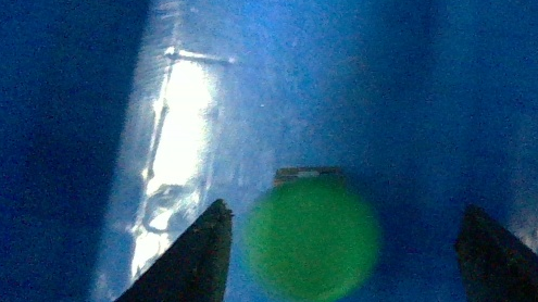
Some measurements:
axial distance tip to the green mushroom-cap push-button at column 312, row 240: 0.5cm
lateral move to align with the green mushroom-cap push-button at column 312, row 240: left by 0.6cm
